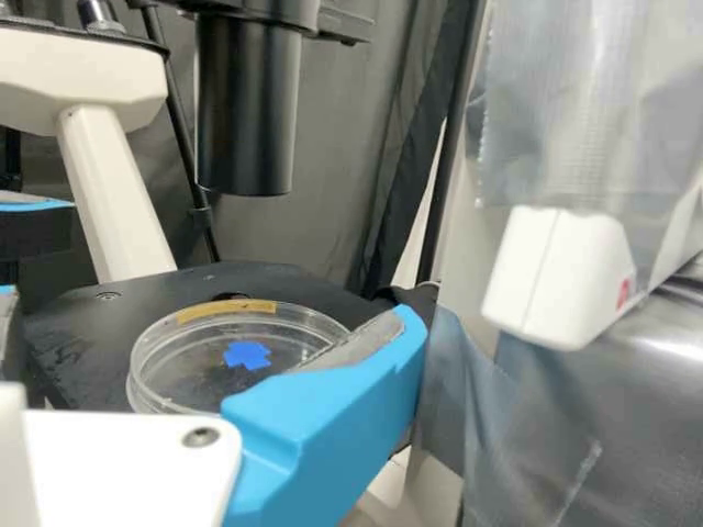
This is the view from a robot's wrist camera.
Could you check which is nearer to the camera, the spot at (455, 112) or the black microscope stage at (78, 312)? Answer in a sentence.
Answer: When the spot at (455, 112) and the black microscope stage at (78, 312) are compared by distance to the camera, the closer is the black microscope stage at (78, 312).
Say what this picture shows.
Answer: A blue and white gripper is at a clear round dish with a blue piece in it, on the black stage of a microscope.
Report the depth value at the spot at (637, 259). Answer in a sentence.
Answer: From the lens, the spot at (637, 259) is about 0.100 m away.
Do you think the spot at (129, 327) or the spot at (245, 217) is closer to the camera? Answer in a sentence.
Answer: Of the two, the spot at (129, 327) and the spot at (245, 217), the one nearest the camera is the spot at (129, 327).
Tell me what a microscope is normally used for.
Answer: Magnifying very small things
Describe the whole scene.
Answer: A clear round dish with a strip of yellowish tape on its rim and a blue cross-like shape sits on a flat black surface beneath a black cylinder. A bright blue gripper finger with a grey pad reaches in from the lower right, next to a white part with a screw. Dark curtains hang behind, and shiny grey sheeting and a white device are on the right.
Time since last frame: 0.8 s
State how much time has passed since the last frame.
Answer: 0.8 s
